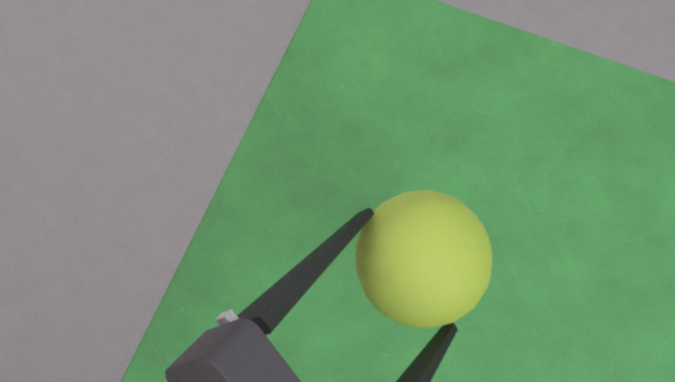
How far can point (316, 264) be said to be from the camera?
1.397ft

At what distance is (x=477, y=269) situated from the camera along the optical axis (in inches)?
18.10

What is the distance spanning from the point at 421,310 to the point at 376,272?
0.032m

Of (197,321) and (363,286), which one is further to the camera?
(197,321)

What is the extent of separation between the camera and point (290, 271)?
43.9 centimetres

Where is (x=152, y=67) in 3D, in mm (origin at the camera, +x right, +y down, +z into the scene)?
(-362, -242, 1633)

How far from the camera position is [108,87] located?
161.7 cm

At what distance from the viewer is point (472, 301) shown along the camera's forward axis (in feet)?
1.525

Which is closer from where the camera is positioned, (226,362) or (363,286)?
(226,362)

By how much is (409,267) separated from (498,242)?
0.191 meters

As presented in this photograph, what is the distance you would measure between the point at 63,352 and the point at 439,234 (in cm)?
113.9

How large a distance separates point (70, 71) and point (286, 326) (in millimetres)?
1187

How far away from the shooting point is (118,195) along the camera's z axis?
5.038 ft

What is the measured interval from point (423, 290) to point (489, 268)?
0.046 meters

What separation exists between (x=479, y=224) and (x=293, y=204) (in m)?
0.194

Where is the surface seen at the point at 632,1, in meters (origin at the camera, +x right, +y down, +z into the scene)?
(0.596, -0.382, 1.688)

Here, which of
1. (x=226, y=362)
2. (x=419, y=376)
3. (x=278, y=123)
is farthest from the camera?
(x=278, y=123)

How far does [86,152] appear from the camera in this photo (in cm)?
156.7

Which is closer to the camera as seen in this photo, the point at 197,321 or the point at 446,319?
the point at 446,319

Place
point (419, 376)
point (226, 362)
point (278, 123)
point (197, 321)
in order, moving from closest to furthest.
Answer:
point (226, 362) < point (419, 376) < point (197, 321) < point (278, 123)

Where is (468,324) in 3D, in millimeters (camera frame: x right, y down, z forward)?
(94, 96, 599)

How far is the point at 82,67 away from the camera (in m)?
1.633

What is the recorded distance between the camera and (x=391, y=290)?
0.455 m
